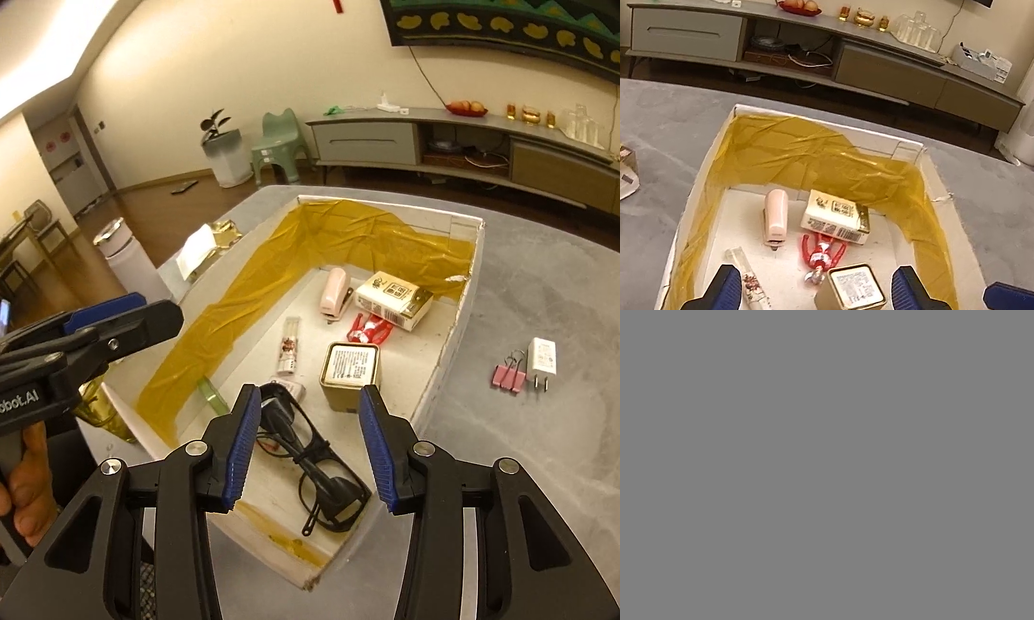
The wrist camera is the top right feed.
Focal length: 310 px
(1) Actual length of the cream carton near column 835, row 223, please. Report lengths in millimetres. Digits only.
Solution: 75
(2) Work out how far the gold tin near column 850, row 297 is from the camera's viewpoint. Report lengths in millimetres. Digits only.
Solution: 260
